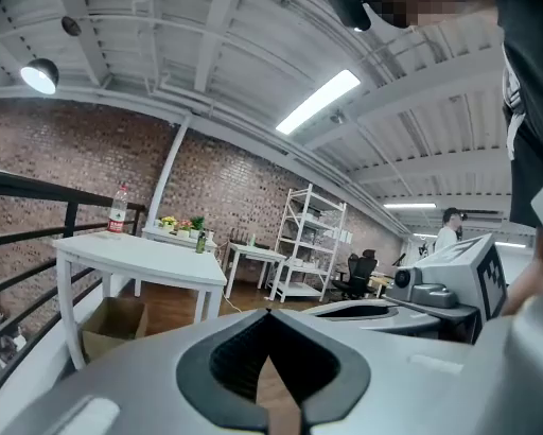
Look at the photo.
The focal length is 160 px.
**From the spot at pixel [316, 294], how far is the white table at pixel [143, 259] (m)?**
2.78 m

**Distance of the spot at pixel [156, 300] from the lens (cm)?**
132 cm

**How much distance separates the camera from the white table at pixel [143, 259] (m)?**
0.57 m

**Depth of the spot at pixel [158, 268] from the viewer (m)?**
0.54 m

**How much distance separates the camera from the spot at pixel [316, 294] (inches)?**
104 in

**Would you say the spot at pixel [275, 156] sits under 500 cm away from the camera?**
Yes

